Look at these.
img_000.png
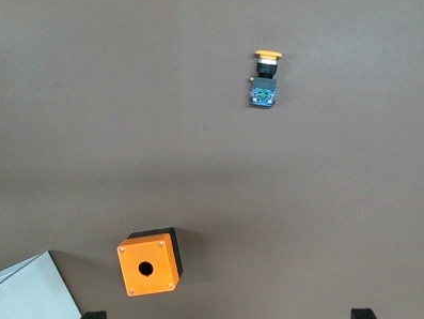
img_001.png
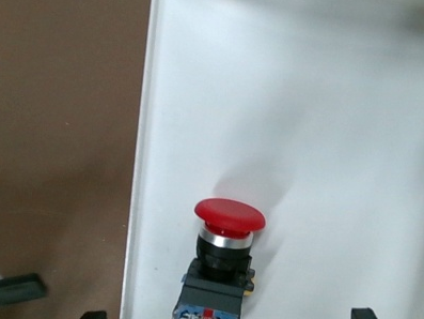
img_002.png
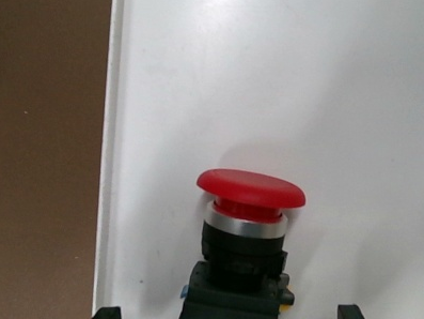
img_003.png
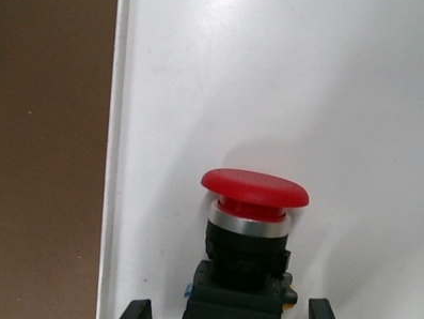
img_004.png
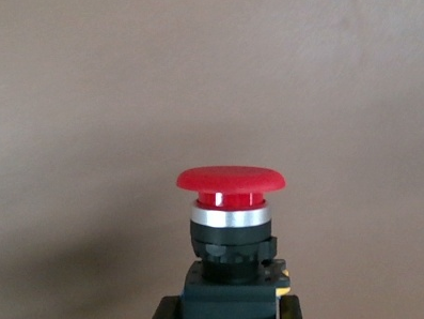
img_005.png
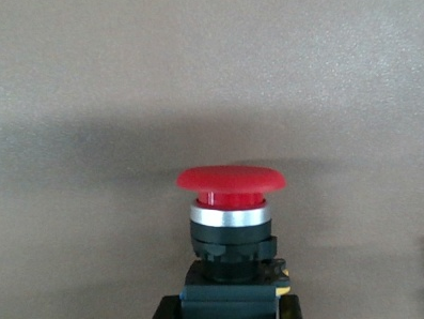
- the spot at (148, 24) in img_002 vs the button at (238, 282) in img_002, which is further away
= spot at (148, 24) in img_002
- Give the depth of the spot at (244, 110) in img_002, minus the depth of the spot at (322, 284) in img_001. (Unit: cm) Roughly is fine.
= -8
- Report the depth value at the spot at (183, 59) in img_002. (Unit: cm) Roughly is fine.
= 16
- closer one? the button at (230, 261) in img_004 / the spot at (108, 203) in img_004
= button at (230, 261) in img_004
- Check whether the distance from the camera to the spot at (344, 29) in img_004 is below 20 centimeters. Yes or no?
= No
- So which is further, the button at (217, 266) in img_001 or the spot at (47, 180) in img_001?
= spot at (47, 180) in img_001
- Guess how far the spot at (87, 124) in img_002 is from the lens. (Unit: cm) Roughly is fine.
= 32
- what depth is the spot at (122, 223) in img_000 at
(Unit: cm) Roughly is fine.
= 67
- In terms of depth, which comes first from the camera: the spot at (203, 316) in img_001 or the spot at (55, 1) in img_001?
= spot at (203, 316) in img_001
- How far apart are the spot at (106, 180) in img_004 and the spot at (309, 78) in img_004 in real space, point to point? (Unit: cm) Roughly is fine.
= 18
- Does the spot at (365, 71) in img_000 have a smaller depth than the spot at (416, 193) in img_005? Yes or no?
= No
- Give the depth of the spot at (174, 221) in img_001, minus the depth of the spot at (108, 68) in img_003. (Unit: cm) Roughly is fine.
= -7
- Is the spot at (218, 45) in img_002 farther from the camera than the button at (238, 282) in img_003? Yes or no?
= Yes
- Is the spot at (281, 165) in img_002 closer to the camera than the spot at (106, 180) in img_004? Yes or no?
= Yes
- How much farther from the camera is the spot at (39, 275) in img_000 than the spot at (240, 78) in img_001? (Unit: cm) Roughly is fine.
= 41
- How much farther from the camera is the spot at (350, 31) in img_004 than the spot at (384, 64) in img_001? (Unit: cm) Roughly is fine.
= 9
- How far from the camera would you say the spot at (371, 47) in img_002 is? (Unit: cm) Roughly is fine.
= 16
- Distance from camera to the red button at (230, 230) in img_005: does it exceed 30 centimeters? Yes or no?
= No
